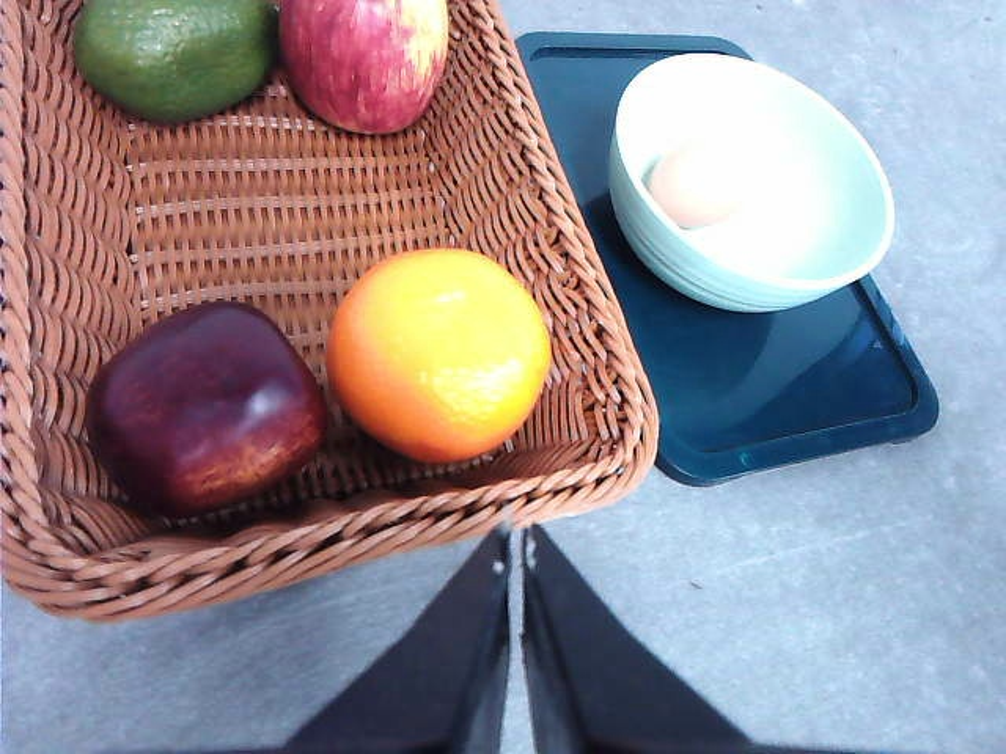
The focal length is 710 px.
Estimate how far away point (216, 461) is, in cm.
20.2
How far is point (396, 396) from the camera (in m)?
0.226
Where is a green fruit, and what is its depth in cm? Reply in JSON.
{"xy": [173, 62], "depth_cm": 27.4}
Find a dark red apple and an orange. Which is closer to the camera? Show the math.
Dark red apple: pixel (208, 409), depth ≈ 20.0 cm
Orange: pixel (437, 341), depth ≈ 22.8 cm
Depths: 20.0 < 22.8
Closer: dark red apple
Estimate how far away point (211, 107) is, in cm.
30.0
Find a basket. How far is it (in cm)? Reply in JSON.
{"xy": [134, 220], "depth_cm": 28.3}
